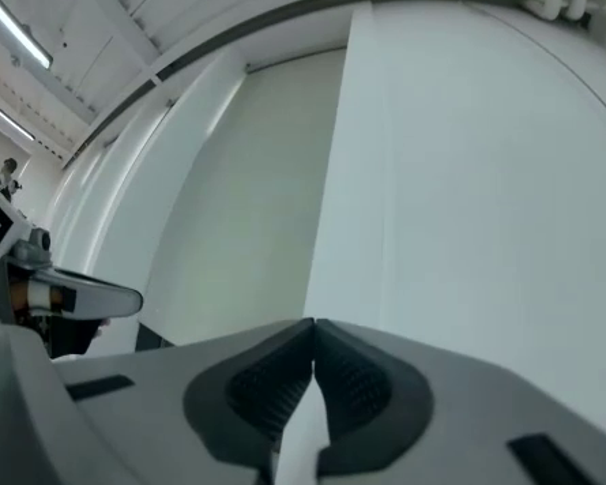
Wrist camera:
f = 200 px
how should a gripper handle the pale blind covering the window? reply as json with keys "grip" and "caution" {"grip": "pinch the bottom edge lightly", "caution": "move it slowly and don't tug or crease the material"}
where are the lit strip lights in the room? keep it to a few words up on the ceiling, at the left
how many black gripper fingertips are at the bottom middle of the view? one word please two
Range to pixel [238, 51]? Somewhere near 100cm.
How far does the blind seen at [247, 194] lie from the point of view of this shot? Close to 71cm.
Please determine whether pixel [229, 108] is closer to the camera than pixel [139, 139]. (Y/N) Y.
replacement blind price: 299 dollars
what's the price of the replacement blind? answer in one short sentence the replacement blind costs 299 dollars.
